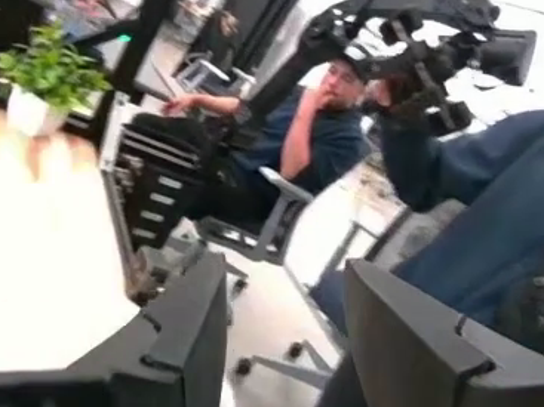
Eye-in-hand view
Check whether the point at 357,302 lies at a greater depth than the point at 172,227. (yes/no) no
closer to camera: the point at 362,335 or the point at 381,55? point at 362,335
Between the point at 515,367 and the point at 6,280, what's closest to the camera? point at 515,367
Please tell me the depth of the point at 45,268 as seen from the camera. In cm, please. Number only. 49.3
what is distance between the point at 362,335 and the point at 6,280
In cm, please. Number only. 45.0
